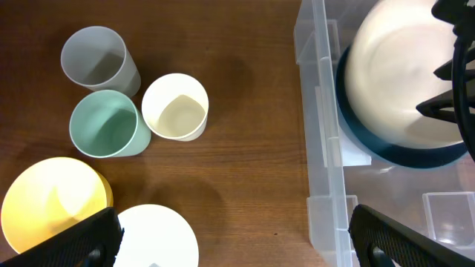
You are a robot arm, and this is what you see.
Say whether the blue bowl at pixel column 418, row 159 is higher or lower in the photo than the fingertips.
higher
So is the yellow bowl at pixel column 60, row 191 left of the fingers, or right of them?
left
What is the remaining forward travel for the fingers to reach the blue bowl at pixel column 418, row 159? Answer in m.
approx. 0.197 m
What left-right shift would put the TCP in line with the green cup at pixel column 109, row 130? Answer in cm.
17.9 cm to the left
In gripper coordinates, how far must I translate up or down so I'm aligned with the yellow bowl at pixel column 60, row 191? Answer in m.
0.143 m down
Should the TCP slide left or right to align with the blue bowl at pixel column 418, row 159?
right
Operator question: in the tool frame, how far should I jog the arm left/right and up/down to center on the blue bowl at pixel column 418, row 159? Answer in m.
0.236 m to the right, 0.095 m down
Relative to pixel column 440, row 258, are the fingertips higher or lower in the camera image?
higher
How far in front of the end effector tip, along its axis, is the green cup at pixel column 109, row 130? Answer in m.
approx. 0.230 m
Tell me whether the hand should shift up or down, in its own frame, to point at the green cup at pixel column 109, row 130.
down
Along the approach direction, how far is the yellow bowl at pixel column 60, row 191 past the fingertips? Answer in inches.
approx. 7.4 in
